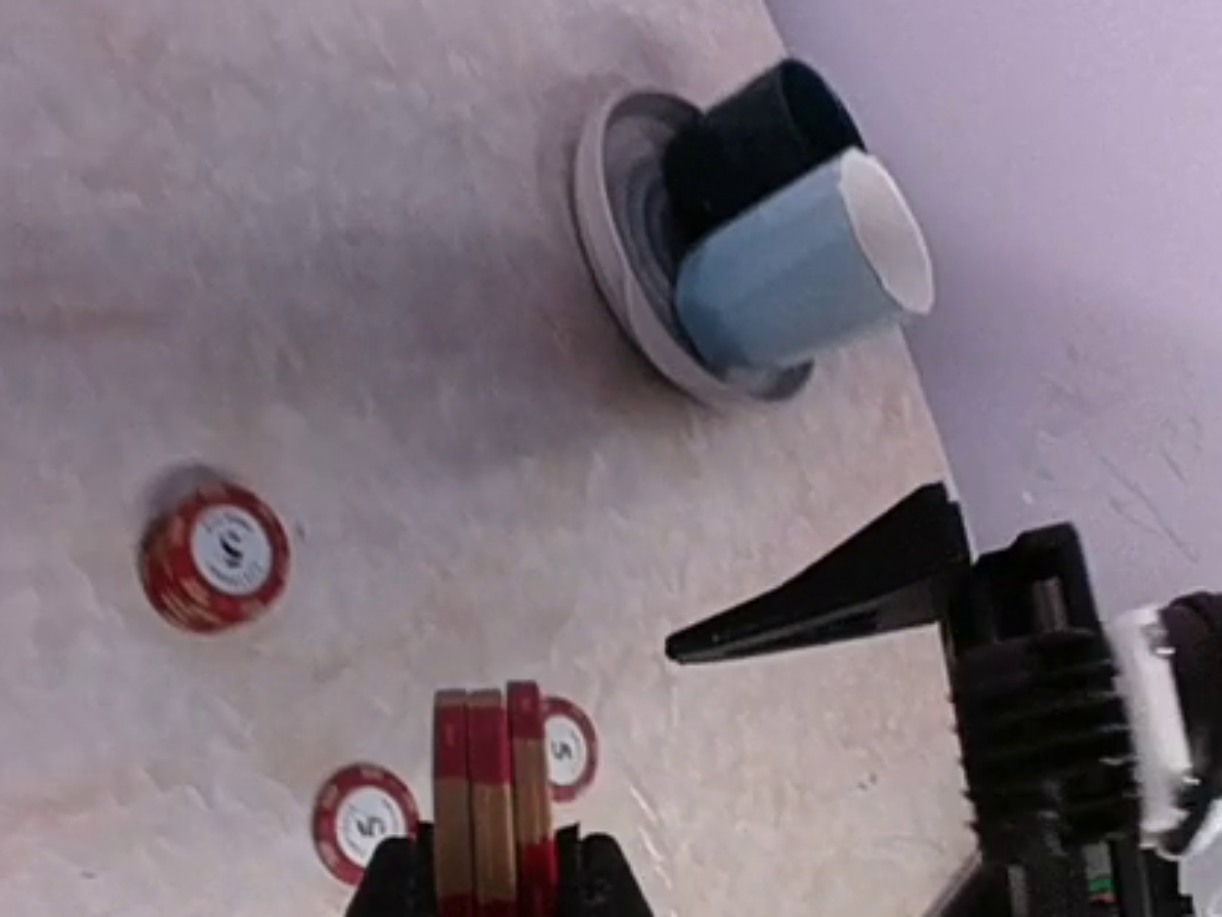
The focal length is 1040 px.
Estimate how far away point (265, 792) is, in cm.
29.1
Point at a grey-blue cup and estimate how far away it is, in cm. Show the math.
Location: (824, 262)
Edge pixels: (763, 202), (834, 344)
Size in the image = √((834 − 763)² + (344 − 202)²) = 159 px
True size ≈ 7.2 cm
Distance from the camera = focal length × true size ÷ size in the image = 1040 × 7.2 ÷ 159 = 47.1 cm
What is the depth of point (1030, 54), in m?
0.711
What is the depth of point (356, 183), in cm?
40.9
